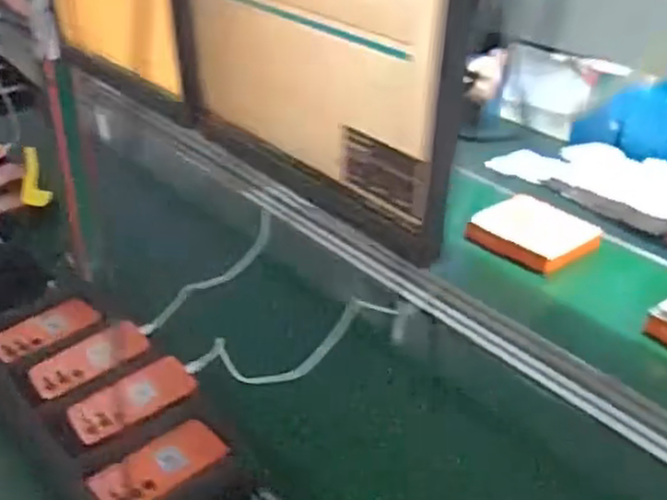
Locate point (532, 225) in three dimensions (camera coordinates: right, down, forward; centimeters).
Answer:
(38.8, -4.0, 151.7)

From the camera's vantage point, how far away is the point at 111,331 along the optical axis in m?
1.019

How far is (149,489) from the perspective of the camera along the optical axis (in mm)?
821

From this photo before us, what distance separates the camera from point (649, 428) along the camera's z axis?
45.33 inches

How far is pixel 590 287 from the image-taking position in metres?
1.493

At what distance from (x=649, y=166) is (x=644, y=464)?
0.787 meters

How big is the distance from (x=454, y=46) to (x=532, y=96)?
1.549 m

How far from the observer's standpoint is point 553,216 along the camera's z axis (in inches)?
59.62

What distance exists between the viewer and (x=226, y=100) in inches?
30.80

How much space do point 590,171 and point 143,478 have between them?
4.159 ft

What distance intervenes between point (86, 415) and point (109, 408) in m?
0.032

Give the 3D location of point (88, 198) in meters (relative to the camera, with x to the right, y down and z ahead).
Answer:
(-0.449, -0.090, 1.259)

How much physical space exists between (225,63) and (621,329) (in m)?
1.029

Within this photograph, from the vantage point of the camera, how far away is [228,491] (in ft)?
2.702

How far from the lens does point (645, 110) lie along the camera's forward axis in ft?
5.990

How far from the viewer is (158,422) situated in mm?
905

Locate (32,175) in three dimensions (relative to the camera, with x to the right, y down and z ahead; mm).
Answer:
(-490, -118, 1112)
